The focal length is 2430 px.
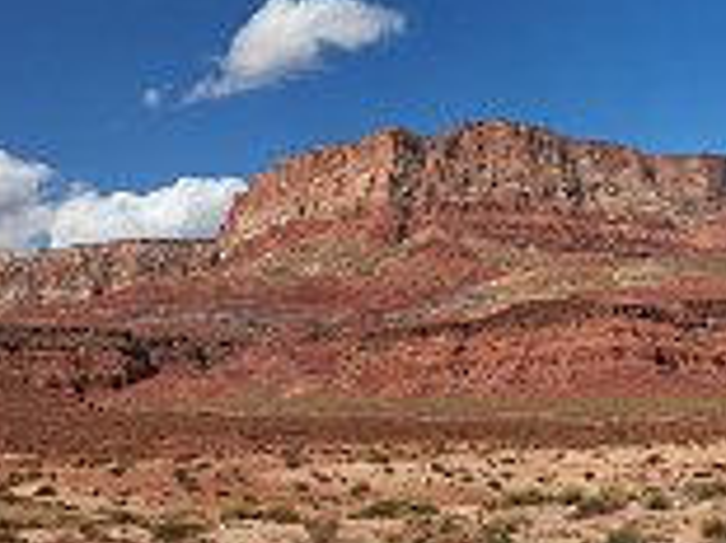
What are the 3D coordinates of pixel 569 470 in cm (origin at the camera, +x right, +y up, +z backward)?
(375, -360, -4382)

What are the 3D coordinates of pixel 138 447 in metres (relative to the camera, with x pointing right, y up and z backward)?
(-5.15, -4.06, -56.61)

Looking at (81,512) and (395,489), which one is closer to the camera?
(81,512)

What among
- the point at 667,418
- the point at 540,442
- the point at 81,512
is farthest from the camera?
the point at 667,418

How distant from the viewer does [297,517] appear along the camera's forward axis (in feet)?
92.5

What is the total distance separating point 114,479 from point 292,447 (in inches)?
555

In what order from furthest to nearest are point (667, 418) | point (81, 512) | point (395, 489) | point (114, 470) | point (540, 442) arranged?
point (667, 418) > point (540, 442) > point (114, 470) > point (395, 489) > point (81, 512)

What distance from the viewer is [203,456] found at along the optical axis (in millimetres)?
51459

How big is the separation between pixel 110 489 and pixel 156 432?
88.6 ft

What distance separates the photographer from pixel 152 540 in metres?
23.6

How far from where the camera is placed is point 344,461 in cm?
4905

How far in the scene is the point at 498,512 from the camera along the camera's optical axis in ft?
96.8

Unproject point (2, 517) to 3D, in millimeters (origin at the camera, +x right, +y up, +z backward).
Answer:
(-4378, -3006, -30030)

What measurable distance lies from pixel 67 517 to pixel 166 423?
46.0m

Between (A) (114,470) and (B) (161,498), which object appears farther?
(A) (114,470)

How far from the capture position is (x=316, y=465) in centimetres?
4736

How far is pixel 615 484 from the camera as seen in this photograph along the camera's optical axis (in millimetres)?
37738

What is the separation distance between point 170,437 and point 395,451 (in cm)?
1107

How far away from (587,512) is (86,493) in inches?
491

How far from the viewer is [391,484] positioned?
132 feet

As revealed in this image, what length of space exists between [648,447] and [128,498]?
19435mm

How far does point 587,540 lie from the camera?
2324 centimetres

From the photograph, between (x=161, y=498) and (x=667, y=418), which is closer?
(x=161, y=498)
